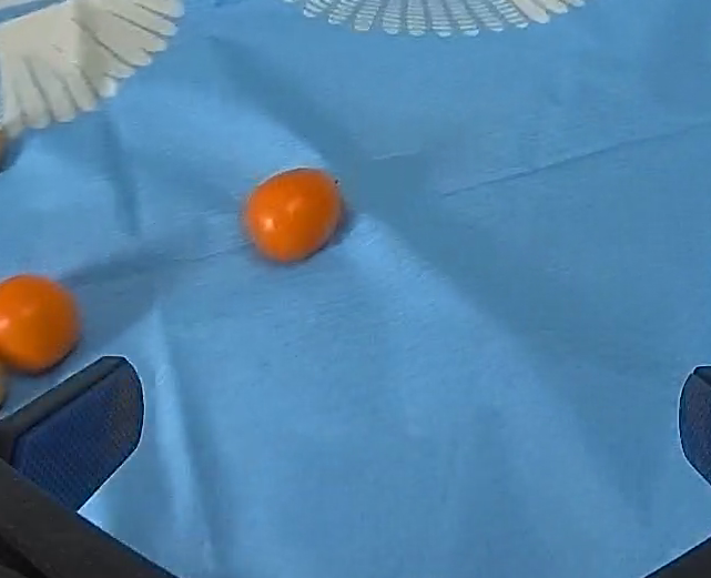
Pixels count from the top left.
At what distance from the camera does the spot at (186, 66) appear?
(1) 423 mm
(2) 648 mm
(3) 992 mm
(1) 423 mm
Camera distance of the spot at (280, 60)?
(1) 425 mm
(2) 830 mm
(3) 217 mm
(1) 425 mm
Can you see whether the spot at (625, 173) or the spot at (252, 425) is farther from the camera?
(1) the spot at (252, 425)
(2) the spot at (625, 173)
(2) the spot at (625, 173)
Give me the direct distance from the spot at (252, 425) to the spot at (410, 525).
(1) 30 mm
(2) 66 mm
(2) 66 mm
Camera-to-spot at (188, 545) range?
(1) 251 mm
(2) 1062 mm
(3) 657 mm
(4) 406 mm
(1) 251 mm
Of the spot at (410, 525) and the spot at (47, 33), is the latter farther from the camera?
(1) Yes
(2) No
(1) Yes
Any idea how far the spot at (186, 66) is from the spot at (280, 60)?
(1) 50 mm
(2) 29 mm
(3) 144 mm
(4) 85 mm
(1) 50 mm
